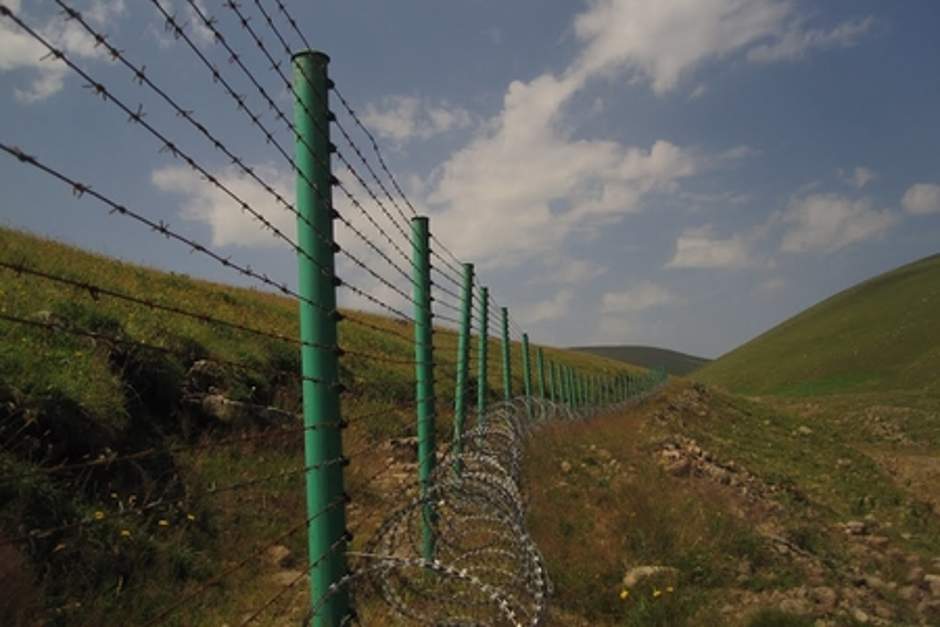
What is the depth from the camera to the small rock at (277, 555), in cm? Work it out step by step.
Edge pixels: (265, 555), (292, 555)
Actual span parallel to the image plane ≈ 19.2 cm
Span in pixels = 292 − 265 = 27 px
Focal length ≈ 790 px
Depth = focal length × actual span / span in pixels = 790 × 19.2 / 27 = 561.8 cm
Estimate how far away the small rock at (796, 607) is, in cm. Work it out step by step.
Edge pixels: (778, 604), (809, 610)
Actual span parallel to the image plane ≈ 22.8 cm
Span in pixels = √((809 − 778)² + (610 − 604)²) = 32 px
Depth = focal length × actual span / span in pixels = 790 × 22.8 / 32 = 562.9 cm
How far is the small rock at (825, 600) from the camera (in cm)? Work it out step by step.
Edge pixels: (811, 596), (837, 596)
Actual span parallel to the image plane ≈ 20.4 cm
Span in pixels = 837 − 811 = 26 px
Depth = focal length × actual span / span in pixels = 790 × 20.4 / 26 = 619.8 cm
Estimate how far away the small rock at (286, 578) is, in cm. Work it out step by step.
Edge pixels: (275, 584), (304, 570)
Actual span parallel to the image plane ≈ 21.6 cm
Span in pixels = √((304 − 275)² + (584 − 570)²) = 32 px
Depth = focal length × actual span / span in pixels = 790 × 21.6 / 32 = 533.2 cm
